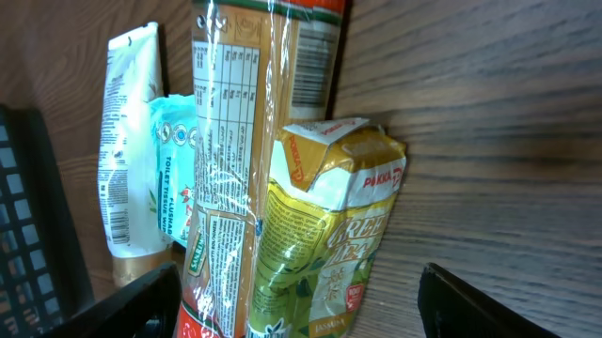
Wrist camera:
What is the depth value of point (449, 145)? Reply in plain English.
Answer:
Point (449, 145) sits about 13.9 cm away.
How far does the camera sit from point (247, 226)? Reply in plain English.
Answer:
That's 15.6 cm.
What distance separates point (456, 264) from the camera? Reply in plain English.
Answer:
I'd estimate 14.6 cm.
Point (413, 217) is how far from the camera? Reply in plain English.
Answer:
It's 15.5 cm away.
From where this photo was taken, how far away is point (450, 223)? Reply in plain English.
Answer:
14.5 cm.
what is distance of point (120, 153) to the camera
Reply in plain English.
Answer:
I'd say 24.1 cm.
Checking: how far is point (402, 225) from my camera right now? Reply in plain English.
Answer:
It's about 15.9 cm away.
